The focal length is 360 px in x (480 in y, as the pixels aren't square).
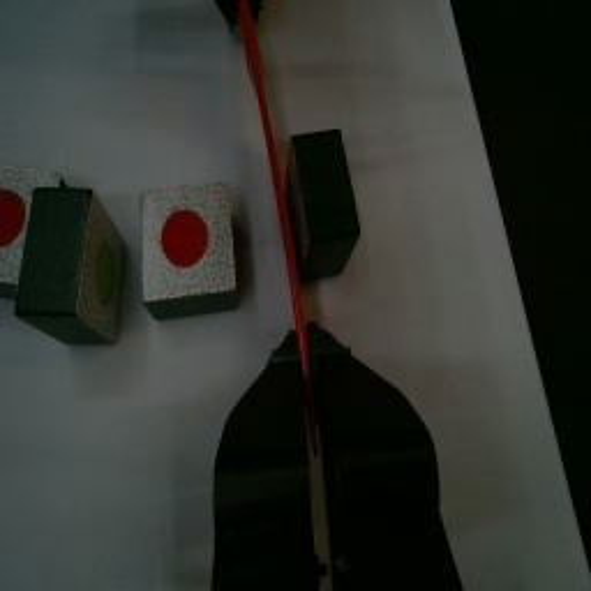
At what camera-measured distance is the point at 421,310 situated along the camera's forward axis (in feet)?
0.47

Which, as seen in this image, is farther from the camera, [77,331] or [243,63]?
[243,63]

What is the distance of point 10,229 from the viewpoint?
0.12 metres

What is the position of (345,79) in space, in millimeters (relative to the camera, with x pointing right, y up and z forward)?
(22, 75, 162)

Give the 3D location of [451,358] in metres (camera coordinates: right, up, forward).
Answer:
(0.061, -0.018, 0.141)

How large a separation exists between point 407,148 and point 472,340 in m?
0.07

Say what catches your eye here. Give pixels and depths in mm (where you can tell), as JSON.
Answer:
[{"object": "dark green block", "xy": [322, 202], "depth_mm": 116}, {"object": "knife", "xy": [280, 192]}]

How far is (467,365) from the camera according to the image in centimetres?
14.0

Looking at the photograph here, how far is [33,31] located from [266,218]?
119 millimetres

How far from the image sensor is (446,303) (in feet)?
0.47

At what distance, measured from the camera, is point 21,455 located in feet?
0.41

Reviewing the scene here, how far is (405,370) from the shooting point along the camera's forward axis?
13.9 cm

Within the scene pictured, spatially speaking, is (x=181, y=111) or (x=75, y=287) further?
(x=181, y=111)

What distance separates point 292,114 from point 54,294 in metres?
0.11

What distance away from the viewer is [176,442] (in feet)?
0.42

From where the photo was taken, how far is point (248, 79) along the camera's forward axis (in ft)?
0.52

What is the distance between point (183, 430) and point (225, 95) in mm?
107
